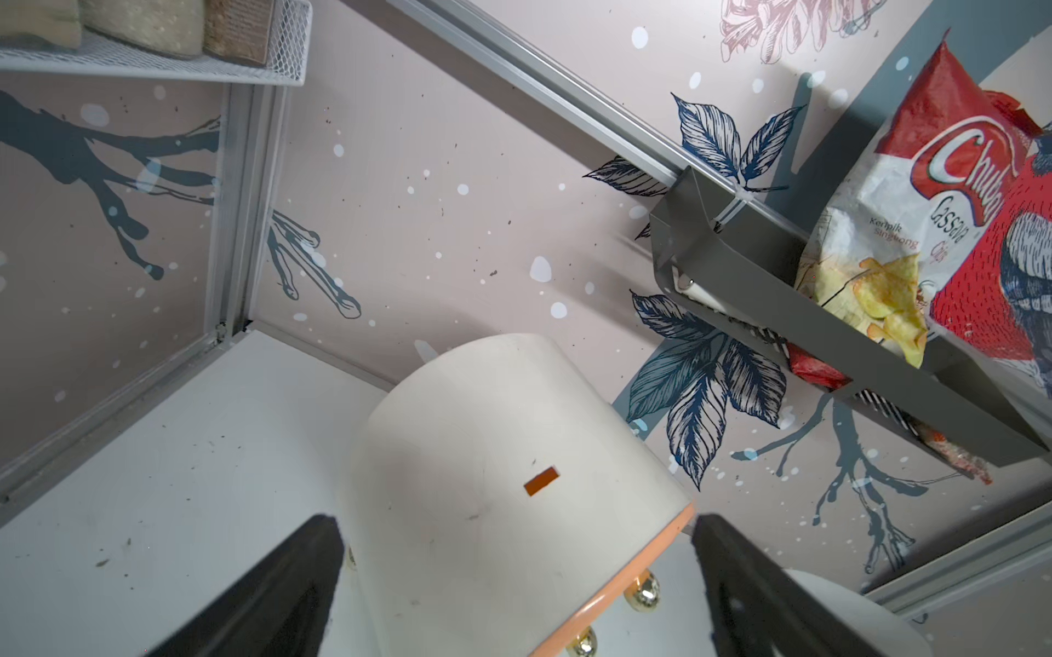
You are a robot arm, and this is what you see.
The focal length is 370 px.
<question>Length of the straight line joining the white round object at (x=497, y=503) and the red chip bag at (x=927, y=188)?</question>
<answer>Just about 386 millimetres.</answer>
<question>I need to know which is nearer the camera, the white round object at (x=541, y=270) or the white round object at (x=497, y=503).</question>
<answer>The white round object at (x=497, y=503), it seems.</answer>
